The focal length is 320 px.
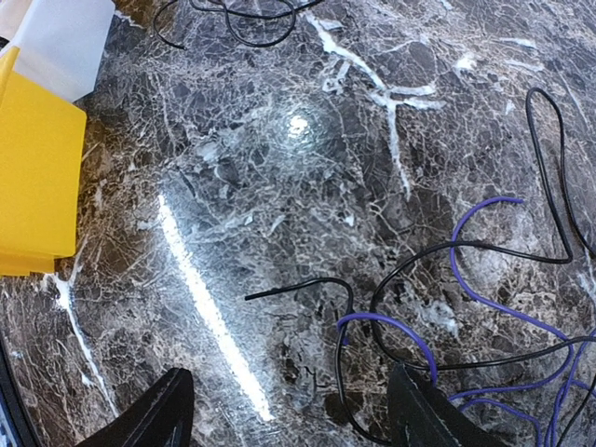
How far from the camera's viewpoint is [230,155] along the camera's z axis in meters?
0.150

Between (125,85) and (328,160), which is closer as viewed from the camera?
(328,160)

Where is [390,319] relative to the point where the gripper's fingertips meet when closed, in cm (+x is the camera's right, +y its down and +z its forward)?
(3.9, -1.4, 2.4)

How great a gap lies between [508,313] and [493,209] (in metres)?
0.044

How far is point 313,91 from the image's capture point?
0.476ft

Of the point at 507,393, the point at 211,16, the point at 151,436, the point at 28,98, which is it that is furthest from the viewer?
the point at 211,16

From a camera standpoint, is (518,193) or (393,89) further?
(393,89)

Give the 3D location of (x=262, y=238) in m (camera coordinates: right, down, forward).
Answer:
(-0.012, 0.006, 0.139)

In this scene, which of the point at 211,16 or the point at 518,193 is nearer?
the point at 518,193

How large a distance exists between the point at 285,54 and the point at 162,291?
0.138 m

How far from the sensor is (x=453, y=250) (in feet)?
0.369

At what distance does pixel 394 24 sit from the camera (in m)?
0.141

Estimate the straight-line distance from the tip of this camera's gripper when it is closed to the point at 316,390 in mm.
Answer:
35

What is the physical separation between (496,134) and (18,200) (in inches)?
9.43

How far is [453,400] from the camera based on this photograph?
0.106 m

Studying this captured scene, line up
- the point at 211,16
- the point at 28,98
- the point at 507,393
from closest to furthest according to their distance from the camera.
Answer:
the point at 507,393
the point at 28,98
the point at 211,16

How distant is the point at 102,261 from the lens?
162mm

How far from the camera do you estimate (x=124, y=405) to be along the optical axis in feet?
0.471

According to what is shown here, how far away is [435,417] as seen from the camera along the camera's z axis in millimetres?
62

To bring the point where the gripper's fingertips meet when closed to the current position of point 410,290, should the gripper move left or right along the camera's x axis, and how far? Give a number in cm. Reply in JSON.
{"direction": "right", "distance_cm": 4.8}

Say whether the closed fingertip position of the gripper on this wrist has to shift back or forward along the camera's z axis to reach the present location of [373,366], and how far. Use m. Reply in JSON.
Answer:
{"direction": "forward", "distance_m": 0.024}

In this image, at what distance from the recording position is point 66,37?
158mm

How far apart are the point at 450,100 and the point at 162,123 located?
15.2 centimetres

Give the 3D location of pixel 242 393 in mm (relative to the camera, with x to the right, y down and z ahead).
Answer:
(-21, 76, 129)

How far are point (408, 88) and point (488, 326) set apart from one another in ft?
0.363

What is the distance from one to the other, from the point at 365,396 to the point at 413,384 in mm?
45

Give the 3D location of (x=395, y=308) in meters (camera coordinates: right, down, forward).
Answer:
(0.042, 0.034, 0.120)
